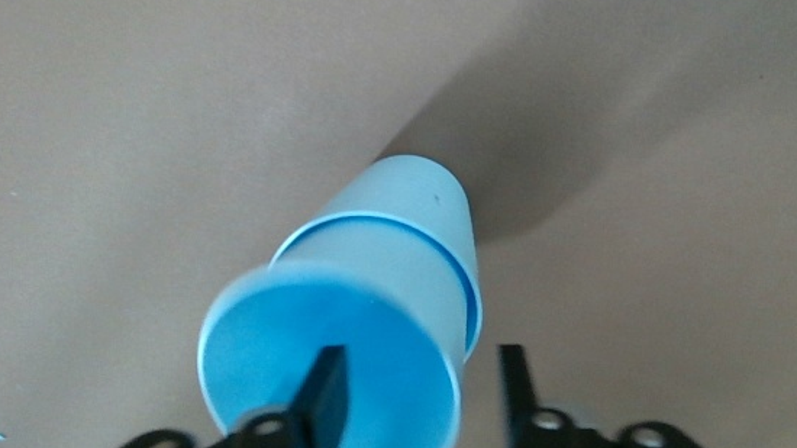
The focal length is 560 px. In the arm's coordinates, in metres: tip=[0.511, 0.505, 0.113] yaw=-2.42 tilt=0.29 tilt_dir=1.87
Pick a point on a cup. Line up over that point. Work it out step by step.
Cup: pixel (377, 279)
Spot straight below the gripper: (423, 370)
Error right in the picture ≈ -0.008 m
Error up in the picture ≈ 0.040 m
Picture right, in the arm's axes = (cos(yaw), sin(yaw)) = (cos(-2.42), sin(-2.42)) = (-0.751, -0.661)
Picture up, in the arm's axes = (-sin(yaw), cos(yaw)) = (0.661, -0.751)
Move = error right × picture right + error up × picture up = -0.008 × (-0.751, -0.661) + 0.040 × (0.661, -0.751) = (0.032, -0.025) m
New position = tip + move = (0.511, 0.505) + (0.032, -0.025) = (0.543, 0.480) m
Distance to move = √(0.032² + (-0.025)²) = 0.041 m
Lined up already (within 0.02 m)? 0.041 ≥ 0.02, so no
